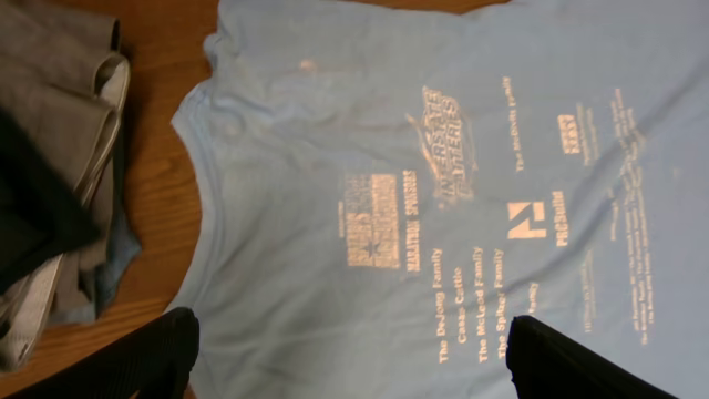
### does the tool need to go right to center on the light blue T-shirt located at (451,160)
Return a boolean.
true

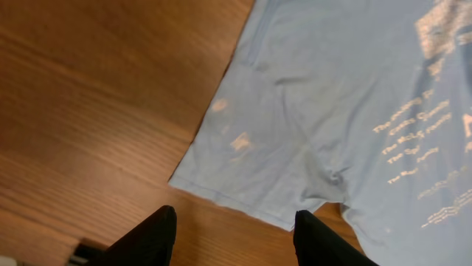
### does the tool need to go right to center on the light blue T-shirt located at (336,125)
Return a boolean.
true

